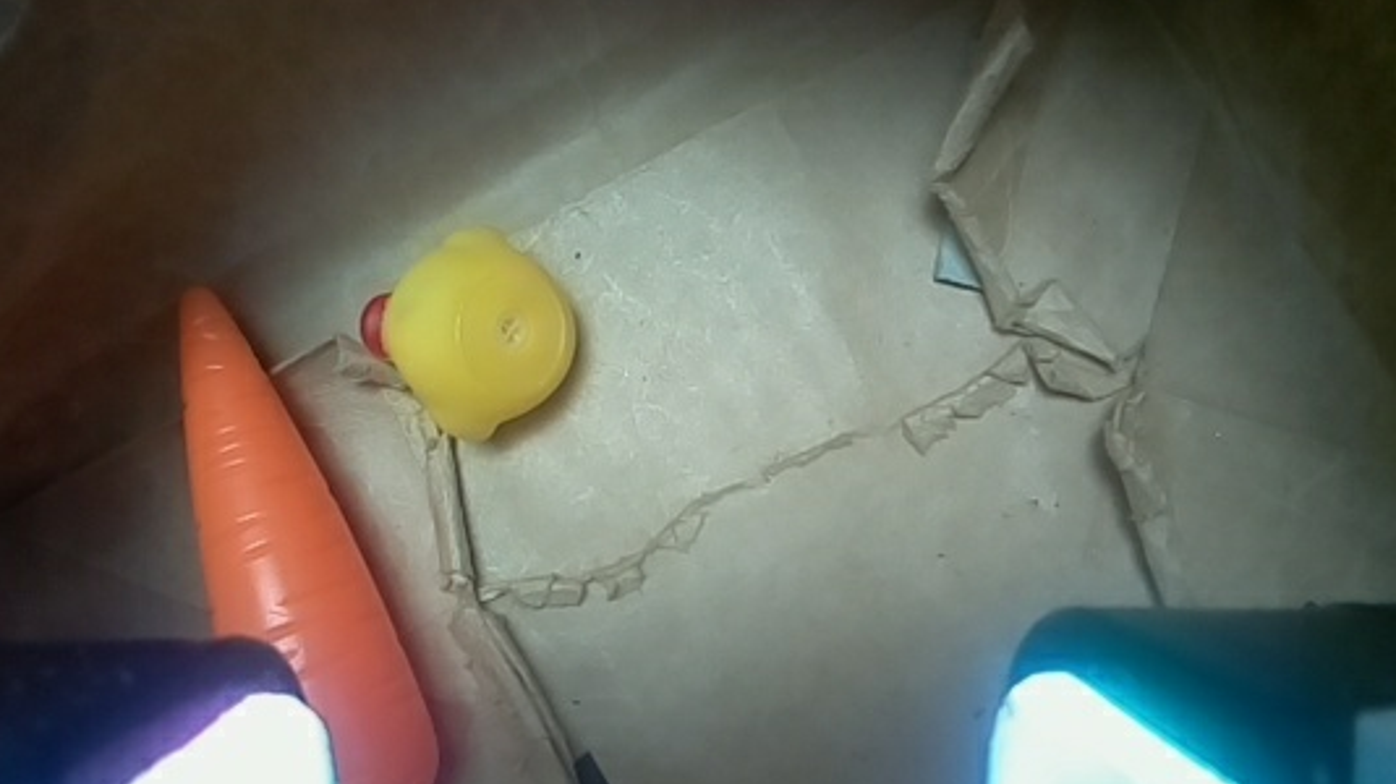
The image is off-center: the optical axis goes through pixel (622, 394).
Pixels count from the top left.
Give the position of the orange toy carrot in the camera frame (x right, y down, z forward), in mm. (-53, 23, 138)
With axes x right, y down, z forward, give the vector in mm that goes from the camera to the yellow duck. (-23, -10, 141)
